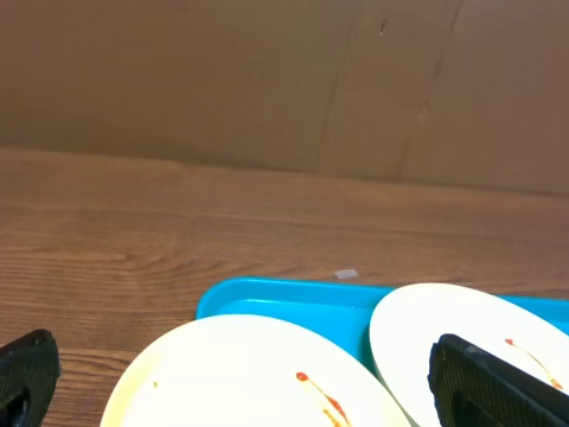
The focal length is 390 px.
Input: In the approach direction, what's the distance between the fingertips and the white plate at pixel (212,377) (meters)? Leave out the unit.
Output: 0.119
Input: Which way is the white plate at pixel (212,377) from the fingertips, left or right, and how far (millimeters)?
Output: left 22
